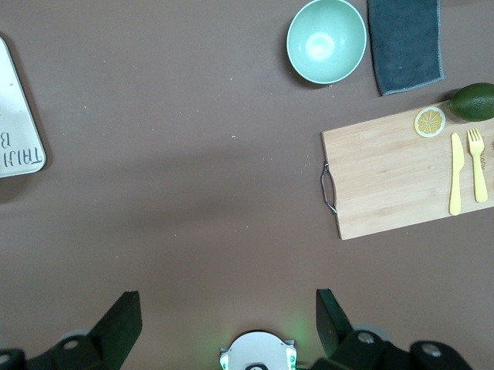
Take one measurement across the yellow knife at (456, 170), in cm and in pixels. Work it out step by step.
Physical size: about 17.0 cm
Endpoints: (455, 215), (458, 134)
Size in pixels = sqrt((458 - 455)^2 + (215 - 134)^2) = 81 px
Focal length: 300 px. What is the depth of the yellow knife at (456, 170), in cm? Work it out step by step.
Distance from the camera = focal length * physical size / size in pixels = 300 * 17.0 / 81 = 63.0 cm
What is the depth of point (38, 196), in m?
0.622
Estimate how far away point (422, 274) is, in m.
0.674
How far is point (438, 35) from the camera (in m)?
0.536
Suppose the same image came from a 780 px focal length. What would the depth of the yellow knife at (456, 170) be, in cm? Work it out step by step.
Distance from the camera = focal length * physical size / size in pixels = 780 * 17.0 / 81 = 163.7 cm
